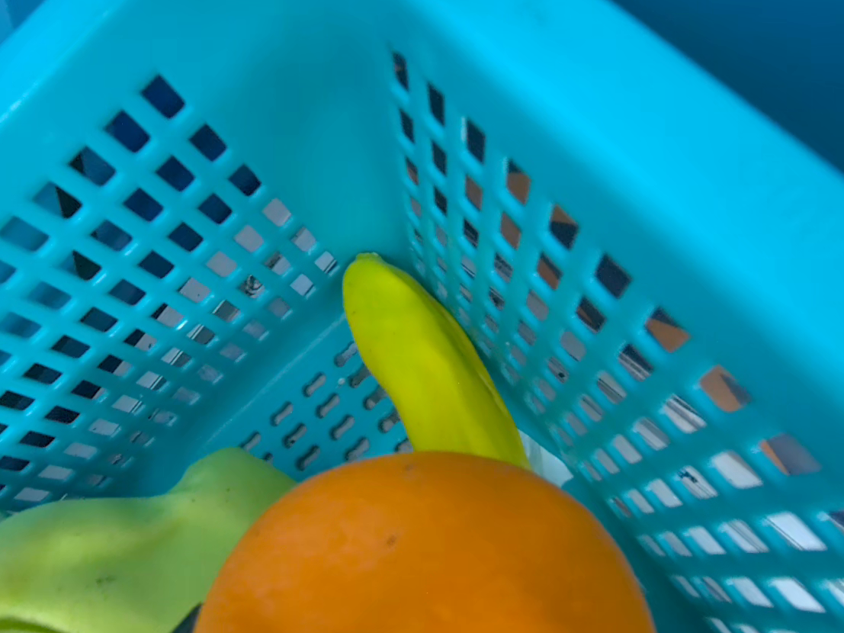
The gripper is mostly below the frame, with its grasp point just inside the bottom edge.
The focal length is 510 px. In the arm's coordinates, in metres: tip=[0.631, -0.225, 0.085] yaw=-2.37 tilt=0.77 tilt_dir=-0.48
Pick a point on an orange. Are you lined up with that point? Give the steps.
Orange: pixel (425, 606)
Where the gripper would land if lowered straight down: (398, 628)
Gap right in the image ≈ 0.014 m
Gap up in the image ≈ 0.012 m
Image right, in the arm's axes = (cos(yaw), sin(yaw)) = (cos(-2.37), sin(-2.37)) = (-0.717, -0.697)
Image up, in the arm's axes = (-sin(yaw), cos(yaw)) = (0.697, -0.717)
Move = gap right × image right + gap up × image up = 0.014 × (-0.717, -0.697) + 0.012 × (0.697, -0.717) = (-0.002, -0.018) m
New position = tip + move = (0.631, -0.225) + (-0.002, -0.018) = (0.629, -0.243) m
Distance to move = √((-0.002)² + (-0.018)²) = 0.018 m
Lined up (within 0.02 m)? 0.018 < 0.02, so yes
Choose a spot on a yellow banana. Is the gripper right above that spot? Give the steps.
Yellow banana: pixel (425, 367)
Where the gripper would land if lowered straight down: (398, 628)
Gap right in the image ≈ -0.003 m
Gap up in the image ≈ 0.053 m
Image right, in the arm's axes = (cos(yaw), sin(yaw)) = (cos(-2.37), sin(-2.37)) = (-0.717, -0.697)
Image up, in the arm's axes = (-sin(yaw), cos(yaw)) = (0.697, -0.717)
Move = gap right × image right + gap up × image up = -0.003 × (-0.717, -0.697) + 0.053 × (0.697, -0.717) = (0.039, -0.036) m
New position = tip + move = (0.631, -0.225) + (0.039, -0.036) = (0.670, -0.261) m
Distance to move = √(0.039² + (-0.036)²) = 0.053 m
Lined up (within 0.02 m)? 0.053 ≥ 0.02, so no
